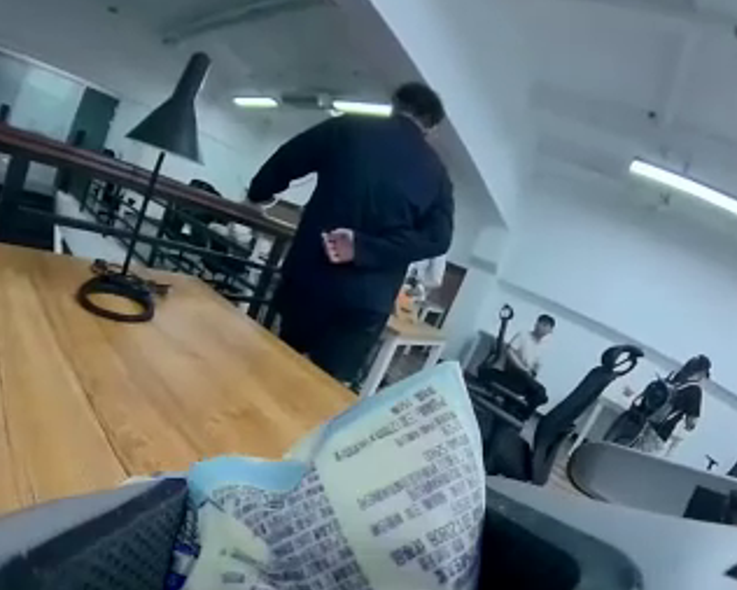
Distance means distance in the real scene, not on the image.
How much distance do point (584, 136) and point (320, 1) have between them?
3107 millimetres

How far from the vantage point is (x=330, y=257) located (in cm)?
114.2

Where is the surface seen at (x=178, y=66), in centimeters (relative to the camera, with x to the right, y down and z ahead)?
(-322.3, -413.0, 511.5)

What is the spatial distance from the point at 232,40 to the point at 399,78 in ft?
13.275

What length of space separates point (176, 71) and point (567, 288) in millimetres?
6985

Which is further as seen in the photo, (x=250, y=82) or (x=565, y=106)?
(x=250, y=82)

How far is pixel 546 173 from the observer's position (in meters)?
4.278

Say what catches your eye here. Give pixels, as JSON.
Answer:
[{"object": "packet", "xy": [341, 518]}]

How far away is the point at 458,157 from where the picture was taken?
9.667ft

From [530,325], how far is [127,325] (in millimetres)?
4446

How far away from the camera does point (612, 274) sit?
12.533 ft

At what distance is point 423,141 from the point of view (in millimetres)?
1242

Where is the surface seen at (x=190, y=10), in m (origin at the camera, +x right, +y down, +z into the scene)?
(-2.359, -4.088, 3.846)

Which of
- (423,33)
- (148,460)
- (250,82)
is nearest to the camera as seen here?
(148,460)

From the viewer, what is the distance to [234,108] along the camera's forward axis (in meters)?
5.816

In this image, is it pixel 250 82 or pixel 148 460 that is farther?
pixel 250 82

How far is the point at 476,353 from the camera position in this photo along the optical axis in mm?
4322

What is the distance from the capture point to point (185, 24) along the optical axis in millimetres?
4221
